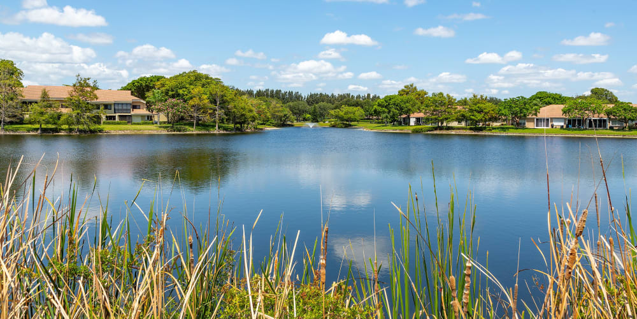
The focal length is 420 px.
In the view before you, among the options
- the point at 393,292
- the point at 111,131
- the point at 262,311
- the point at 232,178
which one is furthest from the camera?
the point at 111,131

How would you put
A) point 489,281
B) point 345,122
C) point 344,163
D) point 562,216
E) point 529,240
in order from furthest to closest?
point 345,122, point 344,163, point 529,240, point 489,281, point 562,216

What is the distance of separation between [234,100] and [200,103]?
5216 millimetres

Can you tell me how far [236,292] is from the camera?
1.97m

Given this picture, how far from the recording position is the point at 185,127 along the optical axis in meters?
45.7

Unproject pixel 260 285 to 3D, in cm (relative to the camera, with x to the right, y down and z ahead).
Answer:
(-28, 61, 204)

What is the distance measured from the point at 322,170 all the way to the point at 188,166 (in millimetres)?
5253

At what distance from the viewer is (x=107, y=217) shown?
7988mm

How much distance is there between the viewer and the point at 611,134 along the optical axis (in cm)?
4266

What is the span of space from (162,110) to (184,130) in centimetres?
619

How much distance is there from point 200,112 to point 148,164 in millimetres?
31562

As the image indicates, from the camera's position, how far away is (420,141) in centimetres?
3494

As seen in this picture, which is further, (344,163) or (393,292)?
(344,163)

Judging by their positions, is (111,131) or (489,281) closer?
(489,281)

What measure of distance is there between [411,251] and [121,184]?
9304 mm

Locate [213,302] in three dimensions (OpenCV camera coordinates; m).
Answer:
(-0.60, 0.82, 2.41)

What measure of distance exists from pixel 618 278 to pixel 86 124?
143 ft

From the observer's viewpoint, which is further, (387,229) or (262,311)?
(387,229)

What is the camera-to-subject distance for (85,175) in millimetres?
13656

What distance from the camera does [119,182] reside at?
1266 cm

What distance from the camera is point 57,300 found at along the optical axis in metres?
1.64

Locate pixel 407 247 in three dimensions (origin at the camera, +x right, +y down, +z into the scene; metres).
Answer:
(0.54, 0.53, 2.53)

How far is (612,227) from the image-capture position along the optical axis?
6.95m
